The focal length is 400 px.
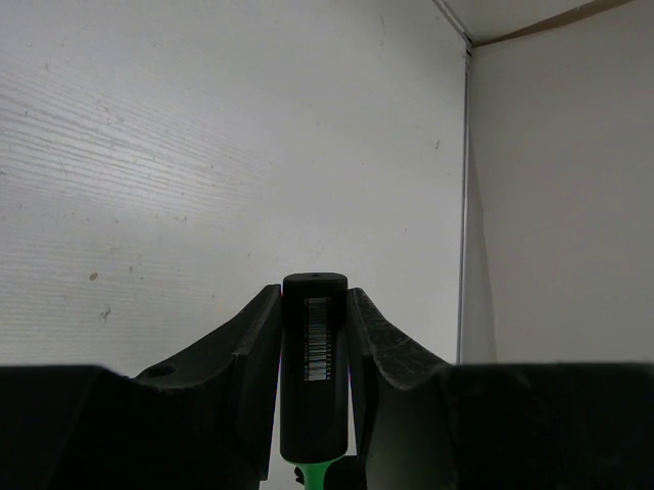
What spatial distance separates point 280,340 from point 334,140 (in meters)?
0.356

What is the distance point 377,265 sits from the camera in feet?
1.664

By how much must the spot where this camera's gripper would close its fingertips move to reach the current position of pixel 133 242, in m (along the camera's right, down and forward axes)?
(-0.134, -0.022, 0.134)

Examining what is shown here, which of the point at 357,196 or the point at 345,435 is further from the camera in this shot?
the point at 357,196

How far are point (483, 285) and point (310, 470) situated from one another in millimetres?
664

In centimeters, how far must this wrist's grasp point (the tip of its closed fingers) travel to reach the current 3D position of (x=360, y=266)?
33.4

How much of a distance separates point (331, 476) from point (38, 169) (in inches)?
9.56

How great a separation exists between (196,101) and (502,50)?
71.5 centimetres

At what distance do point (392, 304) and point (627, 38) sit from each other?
0.618 m

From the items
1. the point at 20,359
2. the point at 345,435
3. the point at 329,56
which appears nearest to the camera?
the point at 345,435

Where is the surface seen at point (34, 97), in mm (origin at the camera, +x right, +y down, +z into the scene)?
(-181, -94, 242)

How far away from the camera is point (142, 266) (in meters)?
0.288

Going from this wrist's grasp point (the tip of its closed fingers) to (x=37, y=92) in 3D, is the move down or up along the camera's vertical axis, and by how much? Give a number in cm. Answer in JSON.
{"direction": "up", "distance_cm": 11.4}

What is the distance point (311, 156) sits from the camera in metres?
0.423

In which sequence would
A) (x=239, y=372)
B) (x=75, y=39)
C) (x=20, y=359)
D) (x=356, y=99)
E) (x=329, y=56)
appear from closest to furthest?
(x=239, y=372)
(x=20, y=359)
(x=75, y=39)
(x=329, y=56)
(x=356, y=99)

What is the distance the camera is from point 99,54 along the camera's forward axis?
27.0cm

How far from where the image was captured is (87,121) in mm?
264

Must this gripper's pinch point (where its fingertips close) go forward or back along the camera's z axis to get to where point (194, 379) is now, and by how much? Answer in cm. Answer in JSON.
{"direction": "back", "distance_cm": 8.2}

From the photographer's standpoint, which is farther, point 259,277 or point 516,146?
point 516,146

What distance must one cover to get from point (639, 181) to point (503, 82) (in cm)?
31.1

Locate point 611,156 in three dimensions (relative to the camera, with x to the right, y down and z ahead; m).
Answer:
(0.470, -0.157, 0.660)

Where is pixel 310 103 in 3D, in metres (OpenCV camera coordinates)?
(-0.021, -0.156, 0.424)

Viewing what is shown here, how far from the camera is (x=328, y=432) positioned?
15.3 centimetres

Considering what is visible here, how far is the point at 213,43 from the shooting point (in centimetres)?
33.6

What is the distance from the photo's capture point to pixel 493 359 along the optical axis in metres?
0.730

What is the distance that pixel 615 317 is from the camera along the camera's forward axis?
0.627 m

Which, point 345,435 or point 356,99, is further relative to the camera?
point 356,99
